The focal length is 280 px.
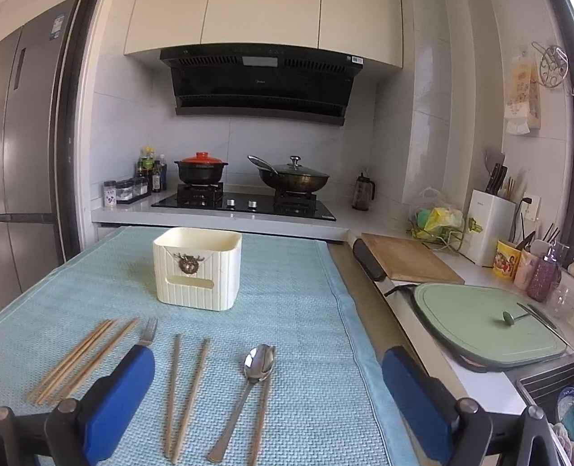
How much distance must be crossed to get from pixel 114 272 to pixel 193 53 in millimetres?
965

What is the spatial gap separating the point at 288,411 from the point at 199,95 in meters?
1.40

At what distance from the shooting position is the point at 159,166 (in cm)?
135.8

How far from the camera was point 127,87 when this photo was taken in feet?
3.45

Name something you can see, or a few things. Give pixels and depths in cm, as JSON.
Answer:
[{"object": "wooden board", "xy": [409, 260], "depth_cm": 67.3}, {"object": "green cutting board", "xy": [488, 323], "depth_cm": 40.5}, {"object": "holder", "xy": [198, 275], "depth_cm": 48.4}, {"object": "spoon", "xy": [258, 364], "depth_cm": 36.0}]

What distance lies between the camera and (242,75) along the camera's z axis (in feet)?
3.85

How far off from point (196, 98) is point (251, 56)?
41.0 centimetres

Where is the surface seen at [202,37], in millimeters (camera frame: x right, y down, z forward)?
(-338, -865, 938)

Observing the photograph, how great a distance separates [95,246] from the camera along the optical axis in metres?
0.73

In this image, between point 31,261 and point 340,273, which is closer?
point 340,273

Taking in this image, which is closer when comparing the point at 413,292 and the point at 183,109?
the point at 413,292

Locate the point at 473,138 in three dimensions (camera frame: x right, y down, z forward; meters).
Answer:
(0.692, -0.370, 0.812)

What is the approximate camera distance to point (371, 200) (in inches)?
54.60

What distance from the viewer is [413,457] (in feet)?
0.75

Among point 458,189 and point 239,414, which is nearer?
point 239,414

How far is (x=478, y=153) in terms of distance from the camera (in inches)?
32.60

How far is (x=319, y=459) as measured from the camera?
0.23 meters

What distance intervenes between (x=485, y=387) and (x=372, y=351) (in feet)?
0.70
